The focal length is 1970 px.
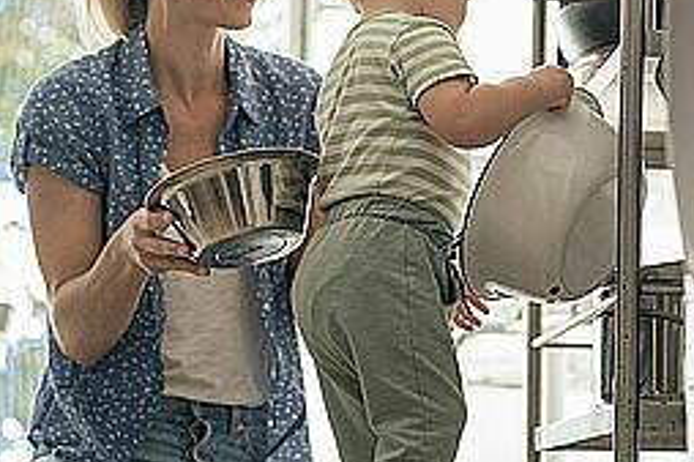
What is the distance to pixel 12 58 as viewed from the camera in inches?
180

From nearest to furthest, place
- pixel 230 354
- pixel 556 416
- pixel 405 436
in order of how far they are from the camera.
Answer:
pixel 405 436 → pixel 230 354 → pixel 556 416

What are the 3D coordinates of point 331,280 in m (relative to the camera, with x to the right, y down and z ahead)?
(-0.01, 0.04, 1.68)

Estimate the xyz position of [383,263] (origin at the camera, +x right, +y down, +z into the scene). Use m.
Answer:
(0.03, 0.03, 1.67)

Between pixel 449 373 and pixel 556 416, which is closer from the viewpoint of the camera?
pixel 449 373

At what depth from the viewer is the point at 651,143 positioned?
71.9 inches

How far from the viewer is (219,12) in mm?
1973

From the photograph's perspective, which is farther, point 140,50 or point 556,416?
point 556,416

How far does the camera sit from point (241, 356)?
1.97m

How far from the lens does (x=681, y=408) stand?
180 cm

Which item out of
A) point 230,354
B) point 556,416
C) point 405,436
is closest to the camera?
point 405,436

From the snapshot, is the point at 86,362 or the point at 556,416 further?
the point at 556,416

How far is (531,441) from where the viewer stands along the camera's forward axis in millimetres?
2342

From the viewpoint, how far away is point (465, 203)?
1.79 metres

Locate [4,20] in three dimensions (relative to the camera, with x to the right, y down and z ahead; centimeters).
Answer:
(-79, -49, 458)

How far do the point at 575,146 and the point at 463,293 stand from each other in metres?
0.17

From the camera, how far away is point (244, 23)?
1984mm

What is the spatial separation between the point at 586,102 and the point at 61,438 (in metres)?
0.61

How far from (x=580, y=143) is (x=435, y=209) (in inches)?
5.5

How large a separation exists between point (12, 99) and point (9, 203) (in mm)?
238

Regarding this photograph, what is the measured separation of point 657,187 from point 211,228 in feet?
1.85

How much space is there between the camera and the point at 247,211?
5.26 ft

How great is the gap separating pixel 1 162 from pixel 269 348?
2.61m
